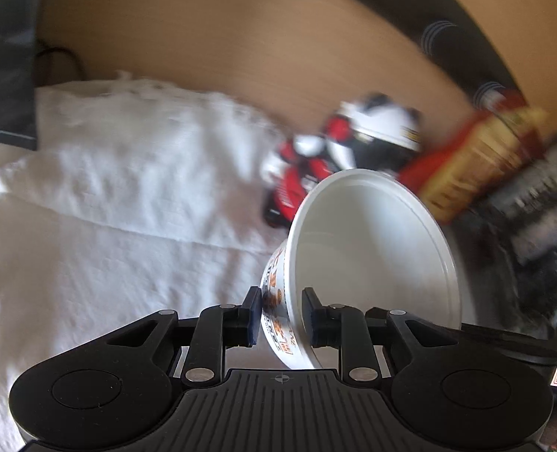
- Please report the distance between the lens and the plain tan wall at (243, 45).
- Approximately 27.0 centimeters.
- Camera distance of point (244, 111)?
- Approximately 33.1 centimeters.
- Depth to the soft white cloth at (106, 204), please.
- Approximately 27.9 centimeters.
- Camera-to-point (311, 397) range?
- Approximately 5.2 centimeters.
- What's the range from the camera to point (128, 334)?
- Approximately 7.4 centimeters.
